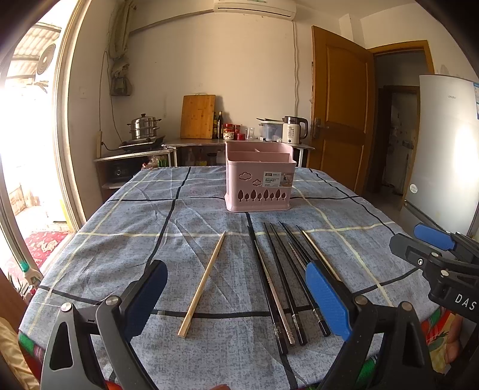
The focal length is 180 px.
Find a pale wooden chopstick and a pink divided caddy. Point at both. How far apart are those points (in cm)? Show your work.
Pale wooden chopstick: at (183, 329), depth ~ 15.4 cm
Pink divided caddy: at (260, 169), depth ~ 36.4 cm
Gap across the image ~ 22.6 cm
Depth gap = 36.4 - 15.4 = 21.0 cm
Distance = sqrt(gap across the image**2 + depth gap**2) = sqrt(22.6**2 + 21.0**2) = 30.9 cm
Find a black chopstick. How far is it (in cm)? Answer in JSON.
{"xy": [300, 331], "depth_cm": 15.8}
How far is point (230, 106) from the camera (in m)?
1.567
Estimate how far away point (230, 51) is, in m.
1.299
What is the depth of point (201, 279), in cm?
22.7
